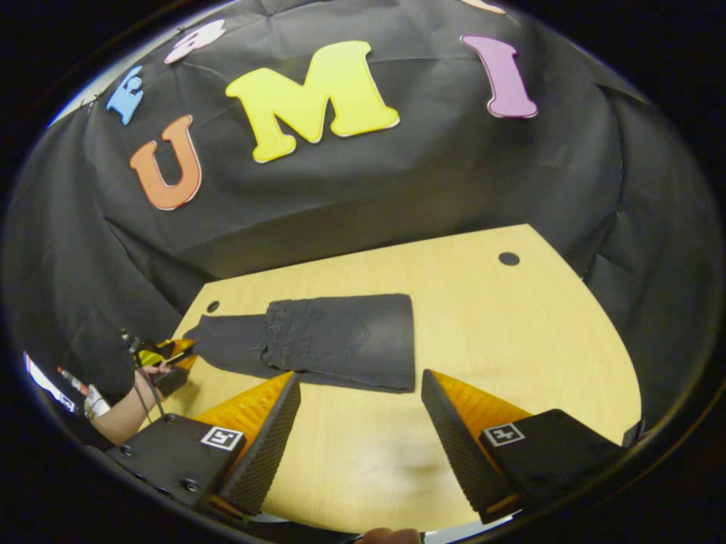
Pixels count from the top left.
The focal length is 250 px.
**Question:** More than 50 centimeters between the camera and pixel (479,364)?
**Answer:** no

**Question:** Is the gap between the camera and pixel (263,340) smaller than 60 centimeters?
**Answer:** yes

**Question:** how far away is pixel (184,214) from the camera in this shot
(Unit: cm)
**Answer:** around 56.3 centimeters

**Question:** For this image, is the camera closer to pixel (224,321) or not, when compared with pixel (231,144)?
**Answer:** no

**Question:** Quick check: how far is pixel (224,321) from pixel (184,214), in cm?
**Answer:** around 38.6 centimeters

**Question:** checking depth order, pixel (268,199) or pixel (209,295) nearer the camera?
**Answer:** pixel (268,199)

